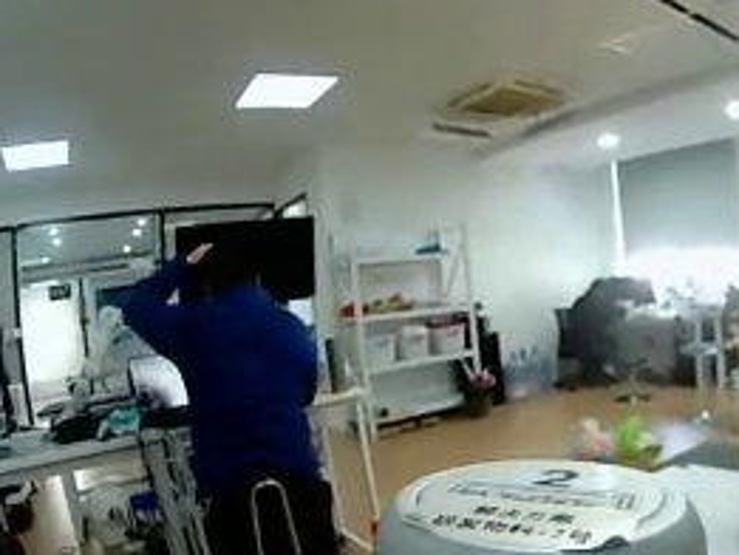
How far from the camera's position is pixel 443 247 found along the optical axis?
548.7 cm

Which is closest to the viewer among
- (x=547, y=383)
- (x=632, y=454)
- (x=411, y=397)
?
(x=632, y=454)

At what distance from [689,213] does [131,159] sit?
517.7cm

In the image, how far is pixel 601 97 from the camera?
4.470m

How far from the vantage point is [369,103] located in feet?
14.815

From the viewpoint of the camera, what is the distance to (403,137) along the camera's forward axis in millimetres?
5462

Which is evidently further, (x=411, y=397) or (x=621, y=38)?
(x=411, y=397)

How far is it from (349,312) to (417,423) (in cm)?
112.0

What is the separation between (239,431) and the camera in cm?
170.2

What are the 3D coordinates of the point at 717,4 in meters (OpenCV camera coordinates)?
(1.794, -1.648, 2.729)

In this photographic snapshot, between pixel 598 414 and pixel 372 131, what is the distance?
10.165ft

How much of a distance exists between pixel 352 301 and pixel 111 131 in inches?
98.79

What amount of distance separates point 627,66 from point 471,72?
3.600 ft

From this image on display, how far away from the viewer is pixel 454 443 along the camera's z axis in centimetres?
428.4

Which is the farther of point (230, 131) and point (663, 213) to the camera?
point (663, 213)

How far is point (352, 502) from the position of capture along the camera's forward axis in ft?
10.793

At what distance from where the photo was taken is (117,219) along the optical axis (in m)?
5.806

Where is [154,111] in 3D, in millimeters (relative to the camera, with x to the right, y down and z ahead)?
(-1638, -1229, 4124)

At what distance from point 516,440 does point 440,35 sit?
9.159ft

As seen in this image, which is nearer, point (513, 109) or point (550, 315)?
point (513, 109)

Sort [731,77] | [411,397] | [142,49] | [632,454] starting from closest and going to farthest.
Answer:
[632,454] < [142,49] < [731,77] < [411,397]

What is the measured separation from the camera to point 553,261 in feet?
19.475

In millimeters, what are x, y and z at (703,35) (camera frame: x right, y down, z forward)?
(1956, -1636, 3162)
